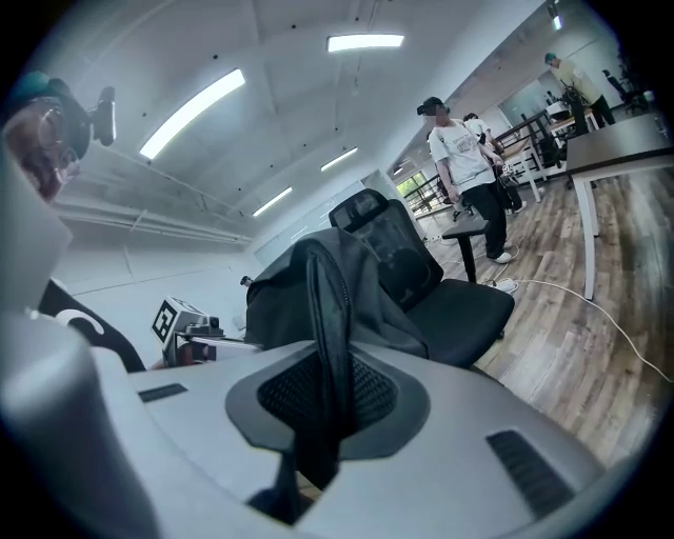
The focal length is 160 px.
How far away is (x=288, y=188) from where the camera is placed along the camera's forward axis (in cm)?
366.2

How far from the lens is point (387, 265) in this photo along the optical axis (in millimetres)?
875

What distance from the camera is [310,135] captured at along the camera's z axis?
3379 mm

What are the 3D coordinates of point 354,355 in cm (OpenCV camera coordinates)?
(1.0, 5.3, 8.6)

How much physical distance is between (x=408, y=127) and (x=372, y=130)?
4.208ft

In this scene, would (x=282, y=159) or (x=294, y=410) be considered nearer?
(x=294, y=410)

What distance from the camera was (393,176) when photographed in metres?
4.992

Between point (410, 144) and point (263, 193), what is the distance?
14.195 feet

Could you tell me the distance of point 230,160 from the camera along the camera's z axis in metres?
2.526

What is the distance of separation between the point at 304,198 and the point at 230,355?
16.997 ft

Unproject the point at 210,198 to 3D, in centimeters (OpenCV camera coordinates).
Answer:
(-281.1, -148.8, 282.0)

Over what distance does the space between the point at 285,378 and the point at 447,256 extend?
2516 millimetres

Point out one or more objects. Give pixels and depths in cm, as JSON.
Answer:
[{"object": "white ceiling", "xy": [264, 136], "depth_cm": 258.0}]

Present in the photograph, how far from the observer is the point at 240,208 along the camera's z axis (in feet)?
12.925

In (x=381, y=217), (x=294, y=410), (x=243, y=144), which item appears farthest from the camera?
(x=243, y=144)

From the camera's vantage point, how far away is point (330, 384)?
9.2cm

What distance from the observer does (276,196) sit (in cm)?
359.3

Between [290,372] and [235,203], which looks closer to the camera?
[290,372]
